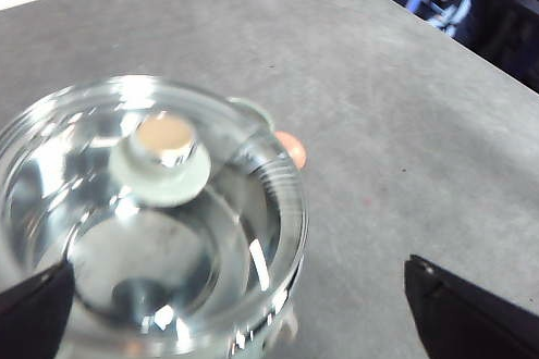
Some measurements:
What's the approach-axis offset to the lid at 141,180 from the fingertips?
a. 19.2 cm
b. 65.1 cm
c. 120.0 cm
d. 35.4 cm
a. 19.2 cm
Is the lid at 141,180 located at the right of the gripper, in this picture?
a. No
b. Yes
a. No
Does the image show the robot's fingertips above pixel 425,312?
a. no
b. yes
b. yes
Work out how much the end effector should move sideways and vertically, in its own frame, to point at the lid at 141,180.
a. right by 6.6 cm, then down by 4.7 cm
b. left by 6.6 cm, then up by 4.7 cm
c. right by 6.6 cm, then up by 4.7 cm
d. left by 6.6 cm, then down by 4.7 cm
d. left by 6.6 cm, then down by 4.7 cm
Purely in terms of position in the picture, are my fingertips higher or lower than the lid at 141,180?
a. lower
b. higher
a. lower
